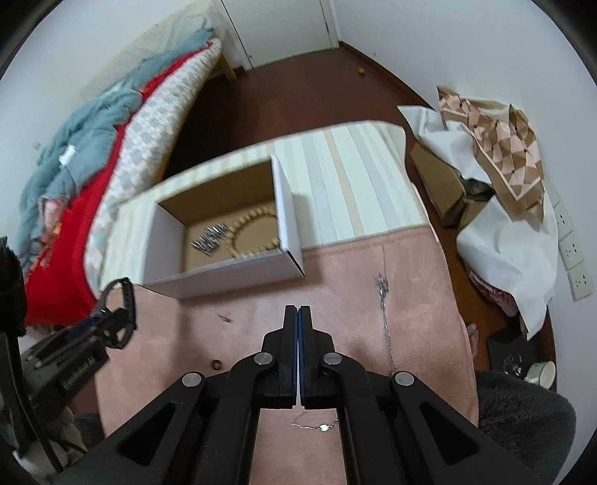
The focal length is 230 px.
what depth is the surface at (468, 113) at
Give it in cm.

49.7

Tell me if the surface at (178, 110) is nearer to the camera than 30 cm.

No

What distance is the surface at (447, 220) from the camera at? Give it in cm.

61.5

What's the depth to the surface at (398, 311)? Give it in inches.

8.3

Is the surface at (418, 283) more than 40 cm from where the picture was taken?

No

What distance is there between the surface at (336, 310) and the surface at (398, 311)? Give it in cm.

6.4

